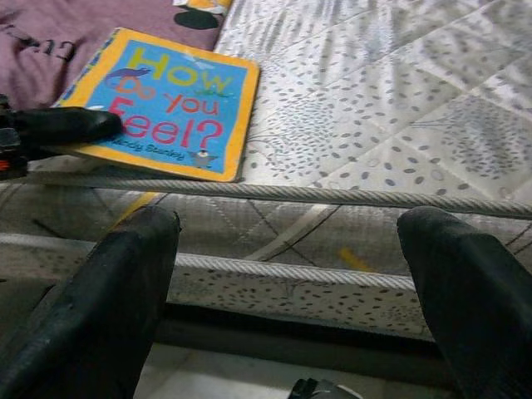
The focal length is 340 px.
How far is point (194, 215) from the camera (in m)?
0.29
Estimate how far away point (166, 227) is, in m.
0.09
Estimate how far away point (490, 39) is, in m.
0.37
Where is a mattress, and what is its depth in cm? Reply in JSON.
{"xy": [392, 108], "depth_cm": 32.0}
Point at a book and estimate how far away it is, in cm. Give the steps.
Pixel: (181, 99)
Endpoints: (72, 85), (247, 123)
Apparent span = sqrt((247 - 72)**2 + (123 - 85)**2) = 179 px
True span ~ 16.9 cm
Distance = focal length * true span / apparent span = 340 * 16.9 / 179 = 32.1 cm
